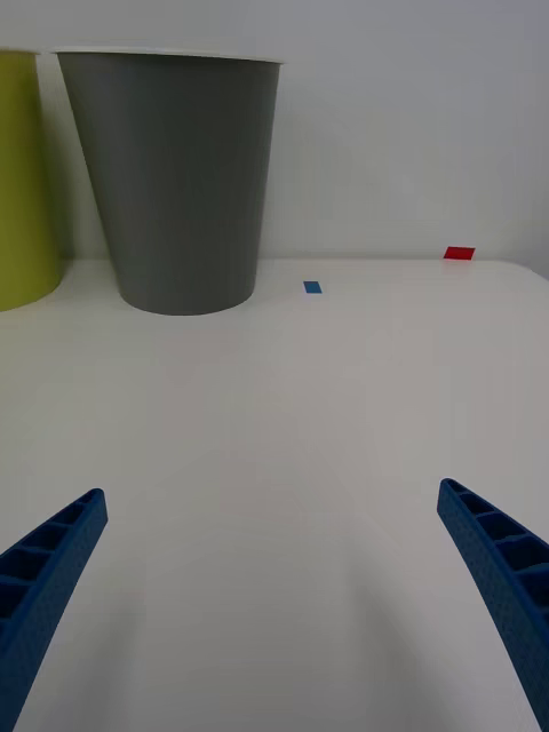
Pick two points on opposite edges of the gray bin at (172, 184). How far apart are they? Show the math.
True size ≈ 22.8 cm
Edges: (156, 312), (167, 54)
Size in pixels = √((167 - 156)² + (312 - 54)²) = 258 px
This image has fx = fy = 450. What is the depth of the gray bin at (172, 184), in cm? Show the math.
Distance from the camera = focal length × true size / size in pixels = 450 × 22.8 / 258 = 39.8 cm
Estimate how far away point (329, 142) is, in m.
0.562
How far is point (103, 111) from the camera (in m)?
0.358
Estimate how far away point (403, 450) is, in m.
0.310
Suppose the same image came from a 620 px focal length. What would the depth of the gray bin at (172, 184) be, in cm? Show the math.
Distance from the camera = focal length × true size / size in pixels = 620 × 22.8 / 258 = 54.8 cm
